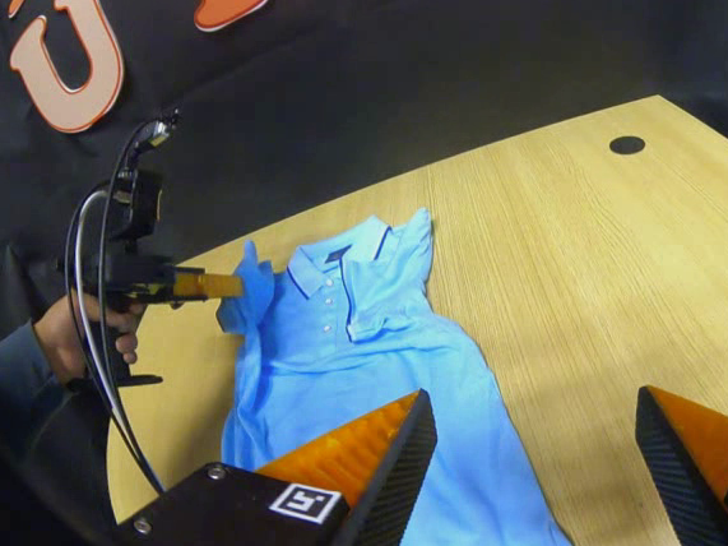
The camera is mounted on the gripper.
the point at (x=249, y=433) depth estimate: 407 mm
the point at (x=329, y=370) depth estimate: 422 mm
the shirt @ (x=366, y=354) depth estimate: 411 mm
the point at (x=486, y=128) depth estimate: 588 mm
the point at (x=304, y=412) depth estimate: 403 mm
